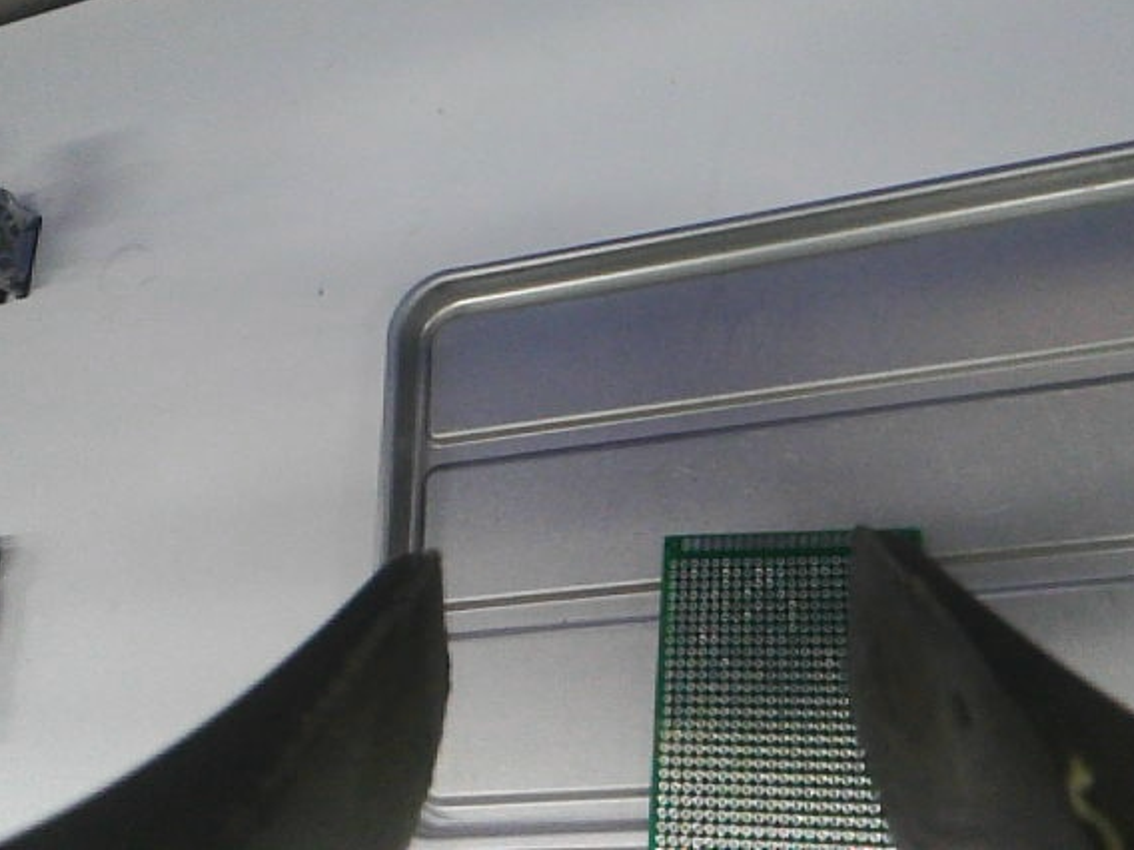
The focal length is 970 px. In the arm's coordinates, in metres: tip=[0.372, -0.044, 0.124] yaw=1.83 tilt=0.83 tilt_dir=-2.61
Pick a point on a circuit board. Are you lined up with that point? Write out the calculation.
Circuit board: pixel (769, 693)
Where the gripper would land if lowered vertically: (792, 695)
Offset right in the picture ~ -0.005 m
Offset up in the picture ~ 0.000 m
Picture right, in the arm's axes = (cos(yaw), sin(yaw)) = (cos(1.83), sin(1.83)) = (-0.256, 0.967)
Picture up, in the arm's axes = (-sin(yaw), cos(yaw)) = (-0.967, -0.256)
Move = offset right * picture right + offset up * picture up = -0.005 * (-0.256, 0.967) + 0.000 * (-0.967, -0.256) = (0.001, -0.005) m
Target = tip + move = (0.372, -0.044) + (0.001, -0.005) = (0.373, -0.049) m
Length of the move = sqrt(0.001**2 + (-0.005)**2) = 0.005 m
Lined up (within 0.02 m)? 0.005 < 0.02, so yes
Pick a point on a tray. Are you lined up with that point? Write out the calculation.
Tray: pixel (593, 322)
Where the gripper would land if lowered vertically: (792, 695)
Offset right in the picture ~ -0.044 m
Offset up in the picture ~ 0.096 m
Picture right, in the arm's axes = (cos(yaw), sin(yaw)) = (cos(1.83), sin(1.83)) = (-0.256, 0.967)
Picture up, in the arm's axes = (-sin(yaw), cos(yaw)) = (-0.967, -0.256)
Move = offset right * picture right + offset up * picture up = -0.044 * (-0.256, 0.967) + 0.096 * (-0.967, -0.256) = (-0.082, -0.067) m
Target = tip + move = (0.372, -0.044) + (-0.082, -0.067) = (0.290, -0.111) m
Length of the move = sqrt((-0.082)**2 + (-0.067)**2) = 0.106 m
Lined up (within 0.02 m)? 0.106 >= 0.02, so no
